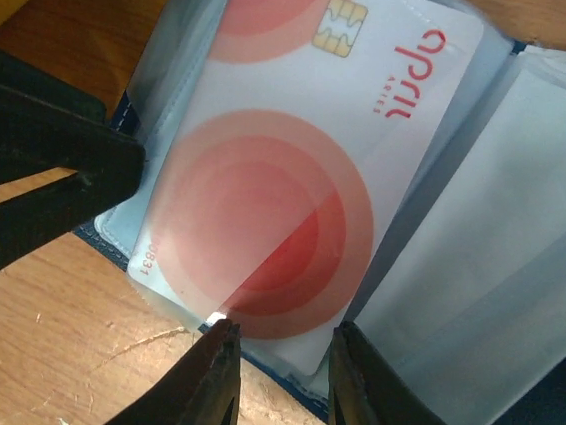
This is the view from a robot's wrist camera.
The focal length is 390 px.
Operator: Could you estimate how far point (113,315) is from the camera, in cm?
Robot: Roughly 12 centimetres.
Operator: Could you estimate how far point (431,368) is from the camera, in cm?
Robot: Roughly 9 centimetres.
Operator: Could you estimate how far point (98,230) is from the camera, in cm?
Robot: Roughly 11 centimetres.
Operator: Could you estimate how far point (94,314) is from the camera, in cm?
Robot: Roughly 12 centimetres.
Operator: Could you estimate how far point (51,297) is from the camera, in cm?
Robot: Roughly 12 centimetres.
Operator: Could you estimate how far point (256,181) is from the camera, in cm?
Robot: Roughly 9 centimetres.
